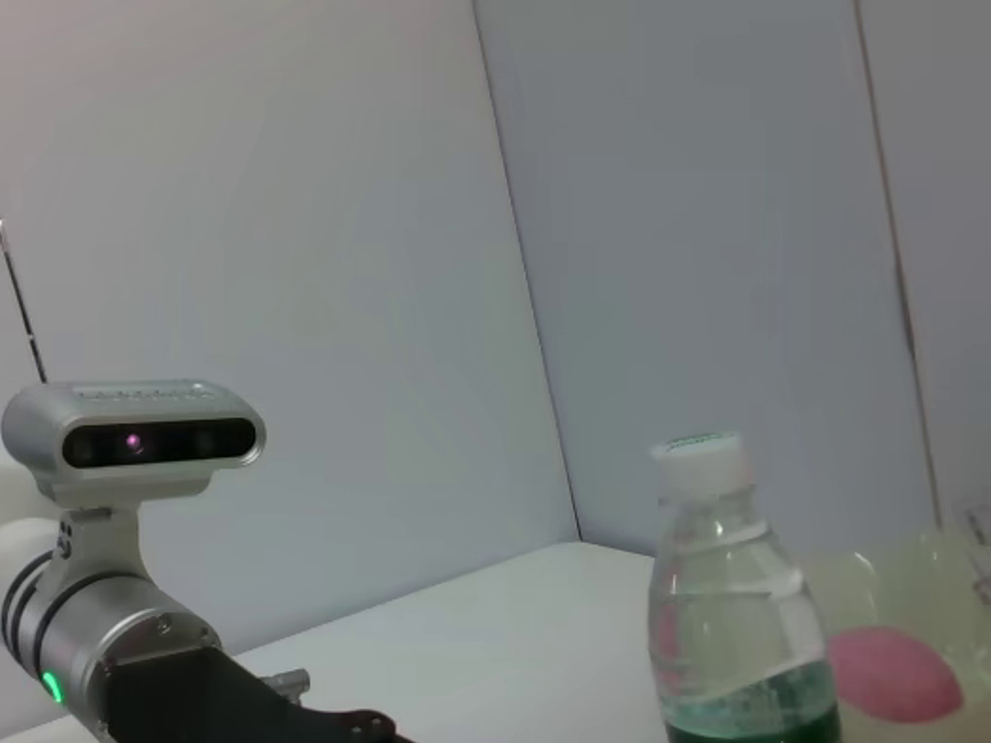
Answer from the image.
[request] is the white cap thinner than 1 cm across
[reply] no
